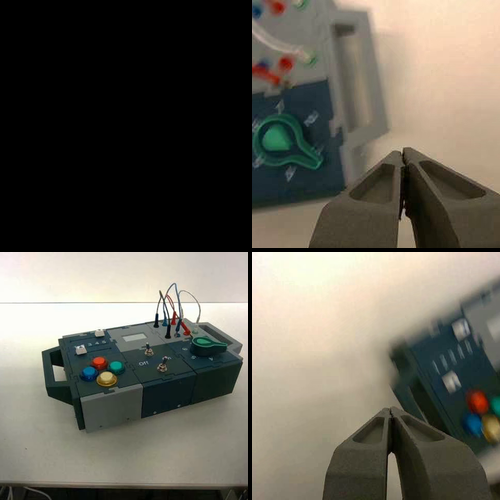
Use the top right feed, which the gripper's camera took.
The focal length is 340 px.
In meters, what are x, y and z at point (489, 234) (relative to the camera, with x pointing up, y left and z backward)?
(-0.024, -0.024, -0.073)

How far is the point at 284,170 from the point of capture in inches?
12.06

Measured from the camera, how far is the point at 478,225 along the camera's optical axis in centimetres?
7.6

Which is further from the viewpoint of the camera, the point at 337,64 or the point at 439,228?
the point at 337,64

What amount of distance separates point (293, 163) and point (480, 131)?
17.2 centimetres

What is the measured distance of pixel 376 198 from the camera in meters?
0.092

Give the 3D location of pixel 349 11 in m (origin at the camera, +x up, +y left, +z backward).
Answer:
(0.104, 0.024, -0.305)

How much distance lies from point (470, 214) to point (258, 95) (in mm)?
270

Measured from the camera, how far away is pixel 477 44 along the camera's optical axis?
1.028ft

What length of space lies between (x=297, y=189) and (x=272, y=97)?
8.7cm

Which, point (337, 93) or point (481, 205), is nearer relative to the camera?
point (481, 205)

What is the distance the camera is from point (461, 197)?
9.5cm

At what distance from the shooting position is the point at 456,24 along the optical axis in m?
0.315

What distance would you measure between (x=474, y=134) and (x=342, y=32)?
15.5 centimetres

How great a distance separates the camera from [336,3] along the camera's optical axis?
317mm

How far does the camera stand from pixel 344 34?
31.3cm

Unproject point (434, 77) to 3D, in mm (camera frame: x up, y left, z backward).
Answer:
(44, -56, -317)

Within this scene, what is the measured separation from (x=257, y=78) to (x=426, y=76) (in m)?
0.159

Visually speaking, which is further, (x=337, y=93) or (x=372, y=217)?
(x=337, y=93)

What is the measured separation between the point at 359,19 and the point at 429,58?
0.075 meters

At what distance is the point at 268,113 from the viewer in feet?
1.020
